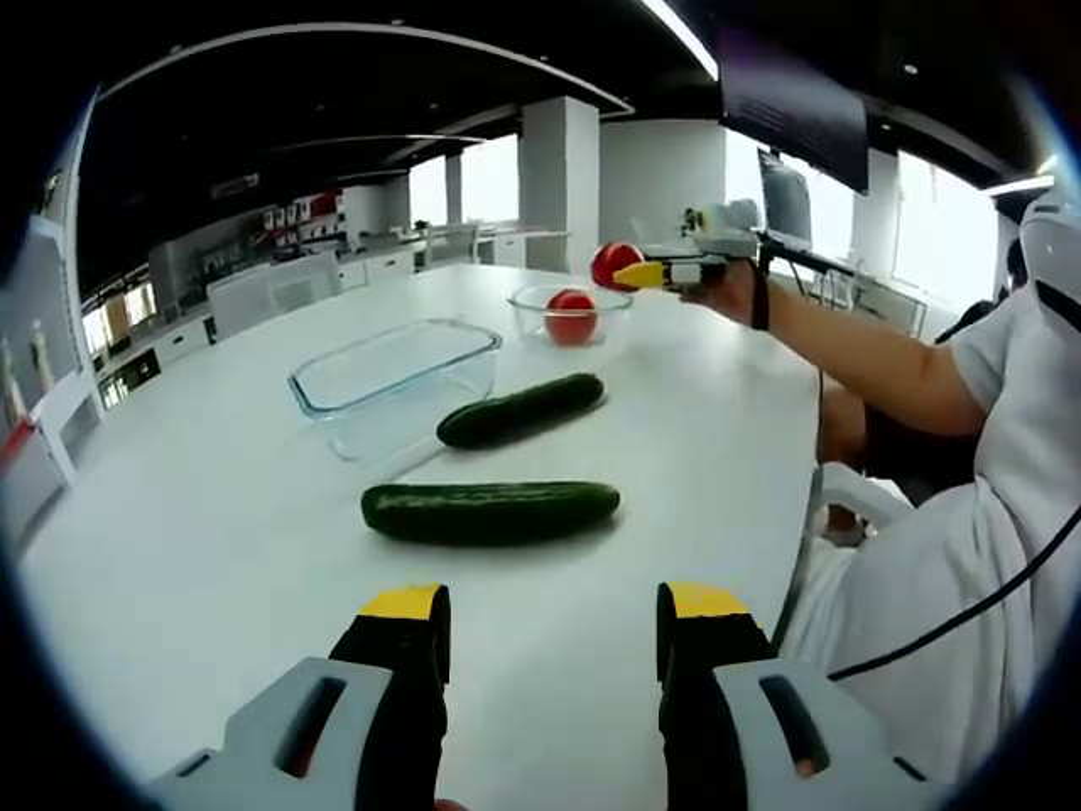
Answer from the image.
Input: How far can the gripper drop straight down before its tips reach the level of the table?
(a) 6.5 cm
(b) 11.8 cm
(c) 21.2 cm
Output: a
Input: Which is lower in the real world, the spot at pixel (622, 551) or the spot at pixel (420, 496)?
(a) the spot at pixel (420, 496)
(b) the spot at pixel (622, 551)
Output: b
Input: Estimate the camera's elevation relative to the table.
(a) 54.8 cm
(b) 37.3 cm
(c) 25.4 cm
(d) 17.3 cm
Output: d
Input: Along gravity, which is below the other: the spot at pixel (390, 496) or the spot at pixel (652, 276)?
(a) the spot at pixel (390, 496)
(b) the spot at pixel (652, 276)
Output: a
